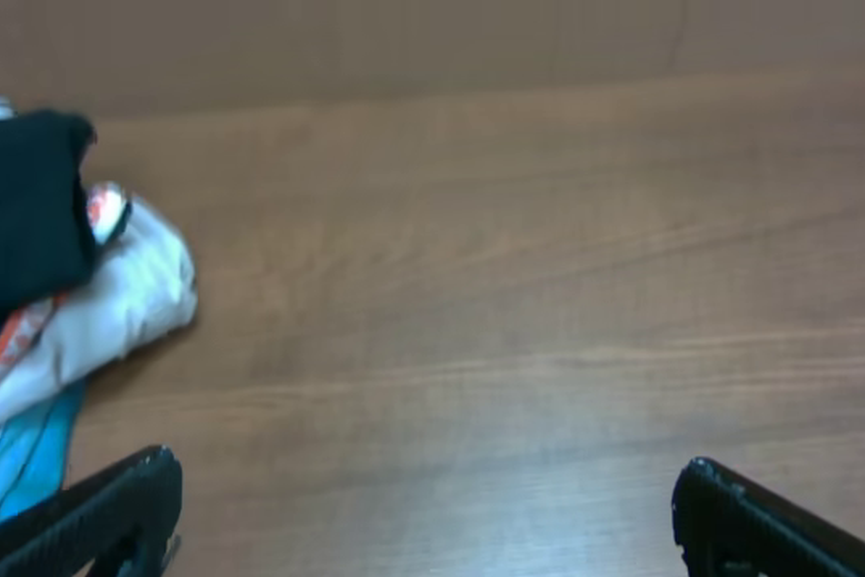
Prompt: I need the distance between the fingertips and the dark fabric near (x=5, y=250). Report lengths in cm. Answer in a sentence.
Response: From the end effector fingertips to the dark fabric near (x=5, y=250) it is 28 centimeters.

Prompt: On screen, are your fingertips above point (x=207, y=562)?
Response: Yes.

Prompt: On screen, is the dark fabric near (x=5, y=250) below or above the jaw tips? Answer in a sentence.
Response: The dark fabric near (x=5, y=250) appears above the jaw tips in the image.

